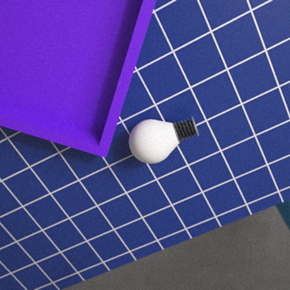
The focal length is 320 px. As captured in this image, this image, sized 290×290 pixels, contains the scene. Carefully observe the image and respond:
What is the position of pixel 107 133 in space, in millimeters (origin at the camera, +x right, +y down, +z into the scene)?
(-24, -7, 207)

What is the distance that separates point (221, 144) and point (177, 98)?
4.8 centimetres

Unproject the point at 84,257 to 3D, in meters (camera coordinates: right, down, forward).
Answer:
(-0.052, 0.096, 0.280)

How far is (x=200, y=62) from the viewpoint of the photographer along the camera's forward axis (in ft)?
0.682

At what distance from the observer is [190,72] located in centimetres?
21.1

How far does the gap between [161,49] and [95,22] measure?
44 mm

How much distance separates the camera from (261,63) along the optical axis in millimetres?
207

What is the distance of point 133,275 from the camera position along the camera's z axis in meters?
1.130

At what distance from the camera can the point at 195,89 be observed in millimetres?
216

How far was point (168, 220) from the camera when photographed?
26.1 centimetres

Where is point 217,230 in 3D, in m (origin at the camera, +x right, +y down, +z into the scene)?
(0.236, 0.277, 1.038)

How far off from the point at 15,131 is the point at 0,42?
2.44 inches

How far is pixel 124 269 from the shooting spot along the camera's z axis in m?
1.121

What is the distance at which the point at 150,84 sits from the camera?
21.5cm

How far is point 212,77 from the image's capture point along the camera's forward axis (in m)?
0.212

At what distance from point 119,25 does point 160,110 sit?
0.061 m

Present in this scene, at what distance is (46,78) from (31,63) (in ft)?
0.042
